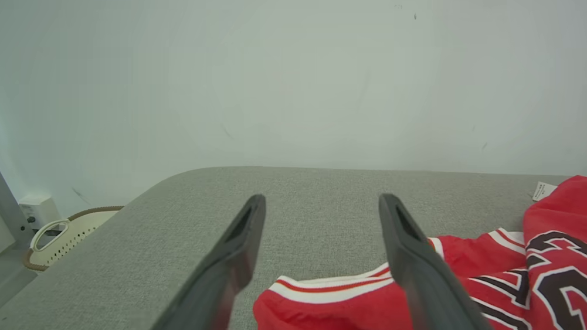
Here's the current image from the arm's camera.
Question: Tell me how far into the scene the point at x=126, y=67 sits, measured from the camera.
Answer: It's 622 mm away.

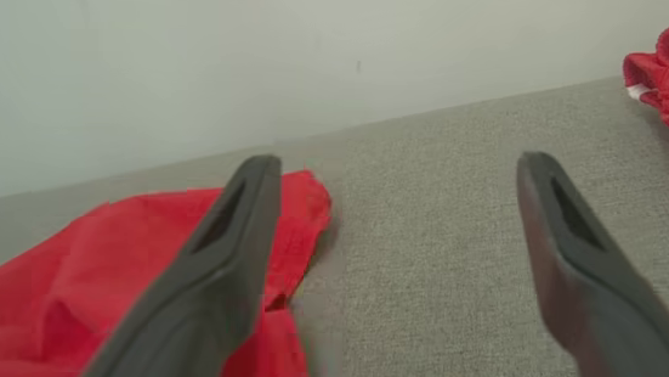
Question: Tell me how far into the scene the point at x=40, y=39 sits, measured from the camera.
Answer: It's 658 mm away.

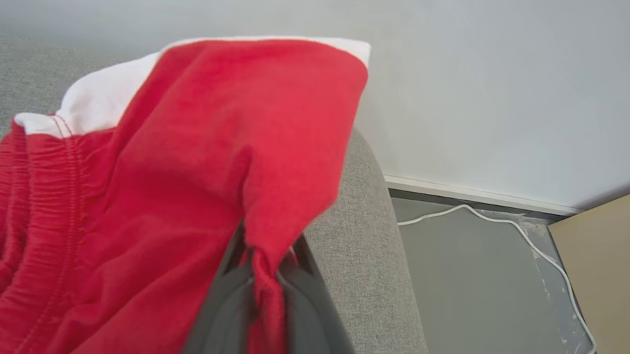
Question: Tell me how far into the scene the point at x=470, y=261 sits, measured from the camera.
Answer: It's 692 mm away.

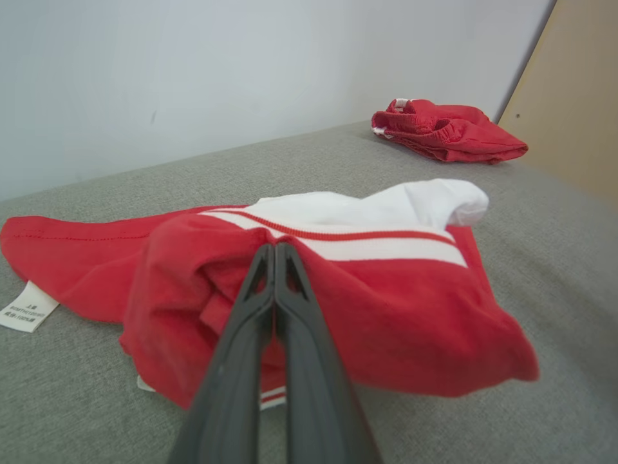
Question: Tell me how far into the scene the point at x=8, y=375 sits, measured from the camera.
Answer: It's 122 mm away.

